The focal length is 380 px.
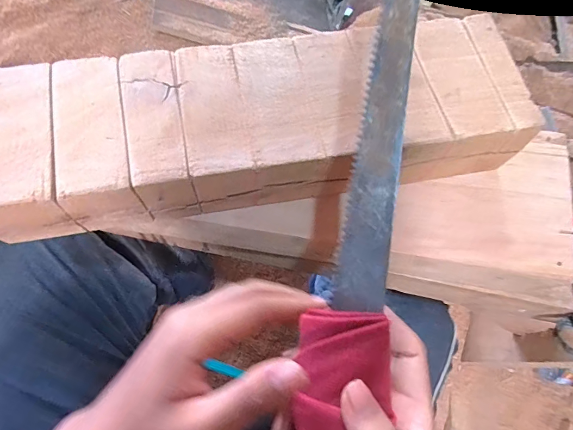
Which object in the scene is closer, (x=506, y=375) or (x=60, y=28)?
(x=60, y=28)

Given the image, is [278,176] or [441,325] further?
[441,325]

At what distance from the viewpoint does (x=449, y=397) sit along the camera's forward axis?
0.959 m

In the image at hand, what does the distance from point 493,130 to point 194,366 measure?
0.267 meters

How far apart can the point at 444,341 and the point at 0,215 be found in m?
0.465

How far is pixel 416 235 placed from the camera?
12.84 inches

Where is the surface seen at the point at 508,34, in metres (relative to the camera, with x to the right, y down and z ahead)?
(0.616, -0.499, 1.137)

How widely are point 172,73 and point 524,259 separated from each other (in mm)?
320

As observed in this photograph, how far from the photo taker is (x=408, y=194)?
0.338 metres

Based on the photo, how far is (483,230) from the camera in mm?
331

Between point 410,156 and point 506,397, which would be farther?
point 506,397

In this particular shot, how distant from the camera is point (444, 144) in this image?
0.954 feet

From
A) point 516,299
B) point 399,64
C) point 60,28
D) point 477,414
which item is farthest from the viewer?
point 477,414

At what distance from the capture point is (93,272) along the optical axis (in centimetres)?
45.1

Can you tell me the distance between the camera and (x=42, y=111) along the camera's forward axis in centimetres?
26.9

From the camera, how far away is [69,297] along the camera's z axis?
426 millimetres

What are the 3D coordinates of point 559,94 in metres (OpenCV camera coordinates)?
(0.745, -0.324, 1.109)

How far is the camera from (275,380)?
0.170 metres

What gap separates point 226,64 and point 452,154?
0.188 meters

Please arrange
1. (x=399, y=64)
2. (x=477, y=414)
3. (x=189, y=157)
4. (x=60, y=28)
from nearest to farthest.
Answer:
(x=399, y=64) < (x=189, y=157) < (x=60, y=28) < (x=477, y=414)

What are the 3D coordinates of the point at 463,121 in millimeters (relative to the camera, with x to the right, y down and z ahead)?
(132, -69, 297)

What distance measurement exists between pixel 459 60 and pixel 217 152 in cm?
21.0
